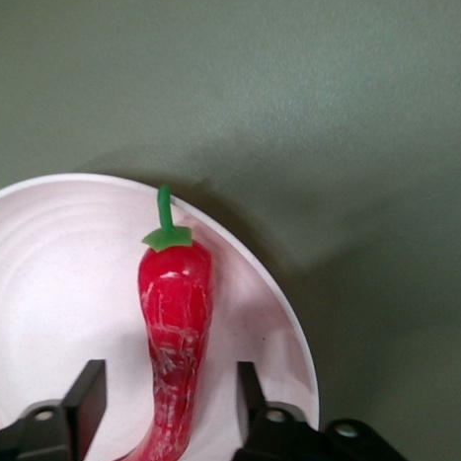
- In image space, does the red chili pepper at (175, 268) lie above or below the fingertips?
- Above
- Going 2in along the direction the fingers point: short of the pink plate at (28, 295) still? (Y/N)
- N
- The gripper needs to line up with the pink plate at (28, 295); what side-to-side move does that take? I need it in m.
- Left 0.076m
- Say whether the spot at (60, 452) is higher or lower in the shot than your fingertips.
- Lower
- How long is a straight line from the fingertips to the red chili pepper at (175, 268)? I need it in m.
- 0.055m
